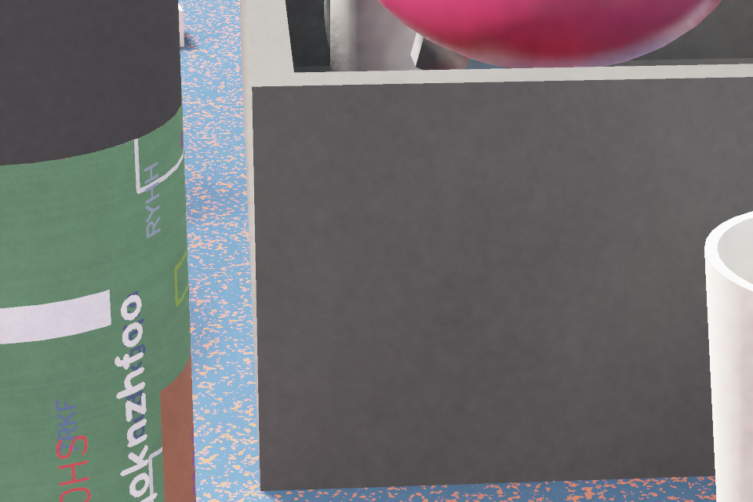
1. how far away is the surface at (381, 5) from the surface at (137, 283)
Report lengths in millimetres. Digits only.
378
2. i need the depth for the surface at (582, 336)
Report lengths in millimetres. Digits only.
563
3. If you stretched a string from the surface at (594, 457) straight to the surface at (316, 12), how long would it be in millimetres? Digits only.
394
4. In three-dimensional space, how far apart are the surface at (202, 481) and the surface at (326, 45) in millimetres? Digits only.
386
